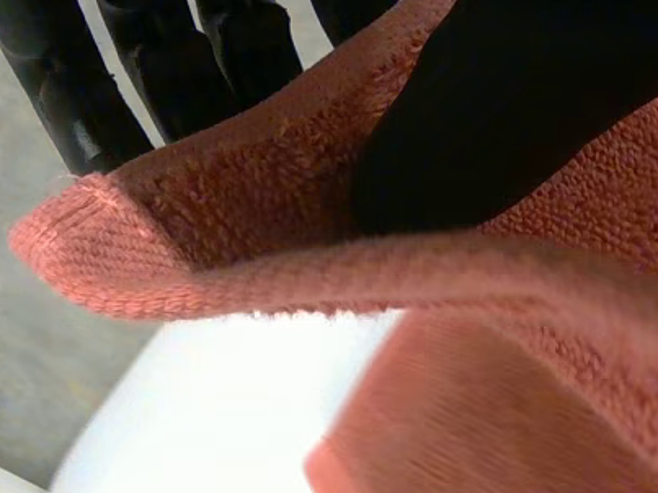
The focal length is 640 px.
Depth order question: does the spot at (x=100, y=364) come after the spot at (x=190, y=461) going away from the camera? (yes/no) yes
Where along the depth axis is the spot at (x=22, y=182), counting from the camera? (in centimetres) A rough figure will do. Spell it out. fifty-one centimetres
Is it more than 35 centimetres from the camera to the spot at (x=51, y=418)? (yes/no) yes
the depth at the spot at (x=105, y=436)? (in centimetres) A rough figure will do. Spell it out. forty-nine centimetres
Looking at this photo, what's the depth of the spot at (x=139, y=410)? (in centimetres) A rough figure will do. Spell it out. forty-six centimetres
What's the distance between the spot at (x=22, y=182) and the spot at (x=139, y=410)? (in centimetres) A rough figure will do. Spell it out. twenty-one centimetres
